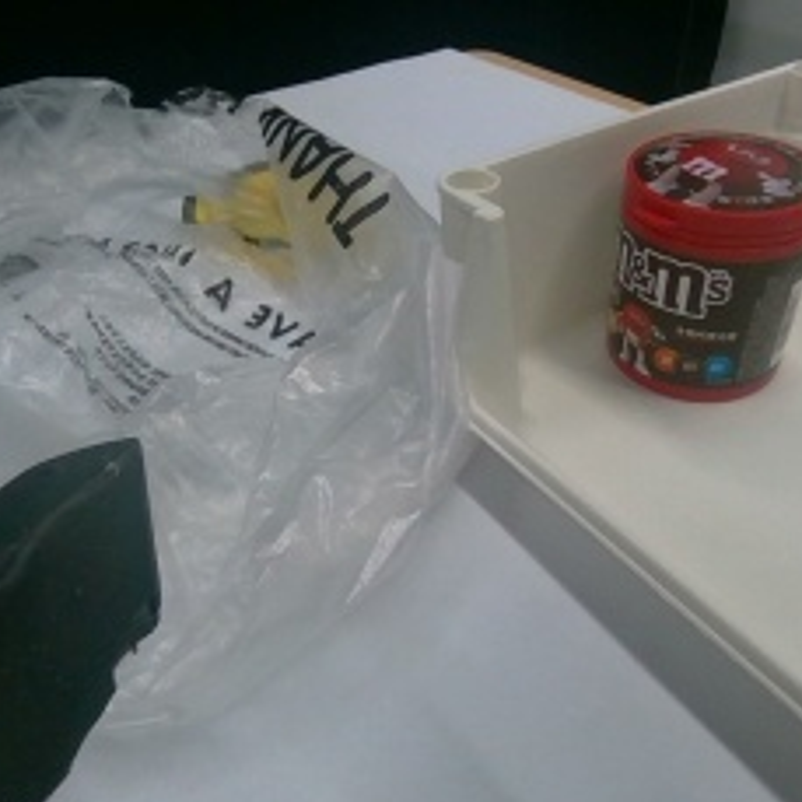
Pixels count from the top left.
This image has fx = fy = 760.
which direction does the round red container near (726, 190) have to move sideways to be centered in the pic? Answer: left
Does the round red container near (726, 190) measure narrower than 30mm? Answer: no
